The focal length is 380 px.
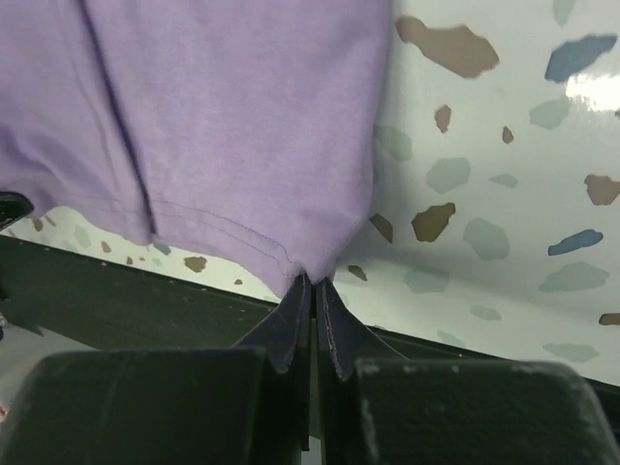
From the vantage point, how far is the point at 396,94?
0.404 feet

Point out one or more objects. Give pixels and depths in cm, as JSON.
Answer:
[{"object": "lavender t-shirt", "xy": [223, 126], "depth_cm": 15.9}]

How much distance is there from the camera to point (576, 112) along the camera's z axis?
0.344 ft

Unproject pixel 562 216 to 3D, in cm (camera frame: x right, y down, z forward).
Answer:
(7.8, -0.7, 12.1)

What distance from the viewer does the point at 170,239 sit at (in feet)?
0.691

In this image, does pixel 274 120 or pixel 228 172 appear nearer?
pixel 274 120

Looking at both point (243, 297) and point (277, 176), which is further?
point (243, 297)

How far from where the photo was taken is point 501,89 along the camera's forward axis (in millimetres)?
110

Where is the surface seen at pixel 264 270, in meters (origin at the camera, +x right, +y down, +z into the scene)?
(-0.026, 0.016, 0.185)

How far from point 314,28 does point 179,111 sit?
0.242 ft

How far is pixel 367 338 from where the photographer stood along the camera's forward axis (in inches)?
3.35

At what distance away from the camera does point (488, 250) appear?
138mm

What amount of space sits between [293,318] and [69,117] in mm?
177

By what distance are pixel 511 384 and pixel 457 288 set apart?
0.418 ft

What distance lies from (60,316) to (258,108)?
314 mm

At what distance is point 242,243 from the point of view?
0.185m

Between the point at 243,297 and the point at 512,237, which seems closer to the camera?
the point at 512,237

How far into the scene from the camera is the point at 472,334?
162mm
